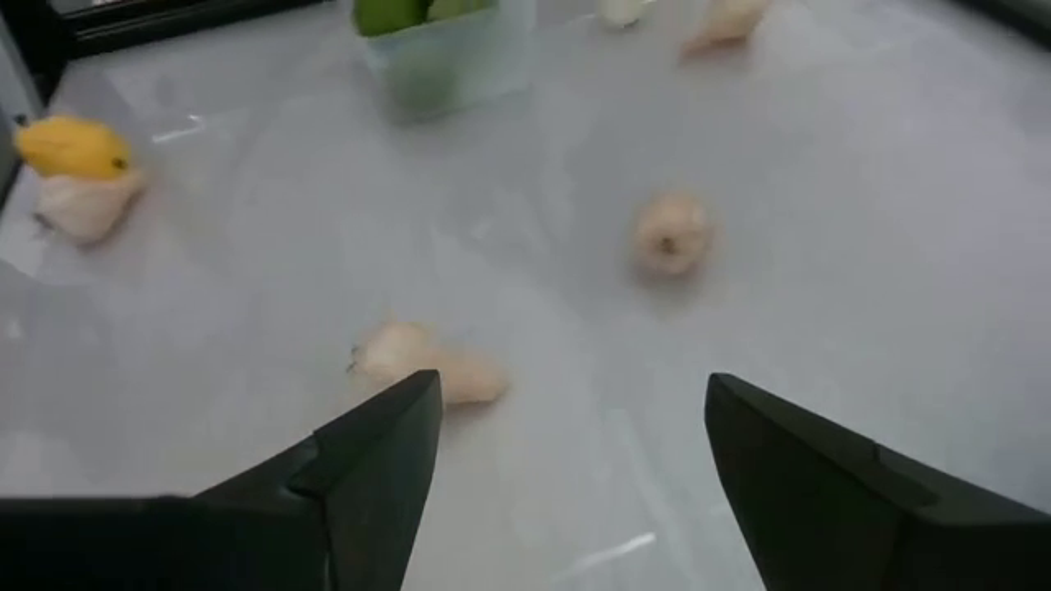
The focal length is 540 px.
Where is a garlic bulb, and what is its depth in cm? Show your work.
Pixel: (674, 230)
Edges: (672, 192), (672, 274)
Span in the image = 274 - 192 = 82 px
Real span ≈ 4.0 cm
Distance from the camera = focal length · real span / span in the image = 540 · 4.0 / 82 = 26.3 cm
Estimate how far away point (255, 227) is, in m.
0.332
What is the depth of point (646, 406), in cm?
24.1
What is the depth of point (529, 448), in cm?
23.4
